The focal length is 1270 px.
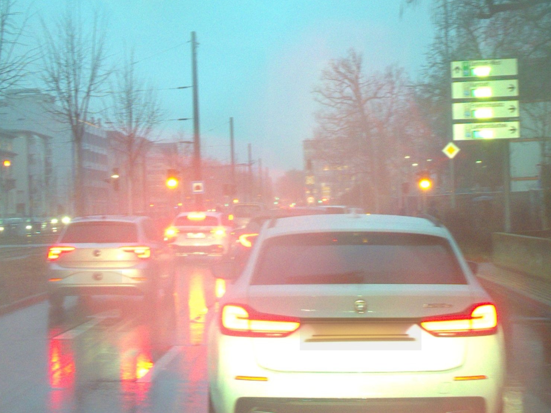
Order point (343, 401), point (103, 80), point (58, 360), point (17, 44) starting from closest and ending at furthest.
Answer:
point (343, 401) < point (58, 360) < point (17, 44) < point (103, 80)

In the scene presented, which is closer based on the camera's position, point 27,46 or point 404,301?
point 404,301

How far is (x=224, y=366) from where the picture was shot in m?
7.19

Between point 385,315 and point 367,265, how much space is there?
0.99 ft

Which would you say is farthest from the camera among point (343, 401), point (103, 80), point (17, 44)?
point (103, 80)

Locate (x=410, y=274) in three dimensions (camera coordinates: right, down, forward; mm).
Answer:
(760, 381, 7176)

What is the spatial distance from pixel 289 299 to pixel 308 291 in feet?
0.40

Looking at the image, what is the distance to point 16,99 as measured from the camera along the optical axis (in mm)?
23011

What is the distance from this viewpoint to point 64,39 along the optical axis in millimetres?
32812

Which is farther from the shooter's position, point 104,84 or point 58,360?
point 104,84

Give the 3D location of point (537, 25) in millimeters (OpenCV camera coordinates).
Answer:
(7008, -4823, 34044)

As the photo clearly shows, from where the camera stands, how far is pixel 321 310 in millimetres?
7131

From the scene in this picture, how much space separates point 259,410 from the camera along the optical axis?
7071 millimetres

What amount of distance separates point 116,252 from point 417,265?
12.5 m

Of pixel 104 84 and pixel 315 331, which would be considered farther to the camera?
pixel 104 84

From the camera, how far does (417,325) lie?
23.4ft

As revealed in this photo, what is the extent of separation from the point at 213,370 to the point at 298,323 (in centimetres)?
54

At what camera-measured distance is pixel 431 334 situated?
710cm

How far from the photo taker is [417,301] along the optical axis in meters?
7.14

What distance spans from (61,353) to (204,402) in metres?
12.5

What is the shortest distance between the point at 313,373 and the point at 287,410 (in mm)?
251

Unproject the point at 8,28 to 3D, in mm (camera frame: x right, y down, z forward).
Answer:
(-4972, -3291, 23638)

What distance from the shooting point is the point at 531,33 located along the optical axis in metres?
34.2
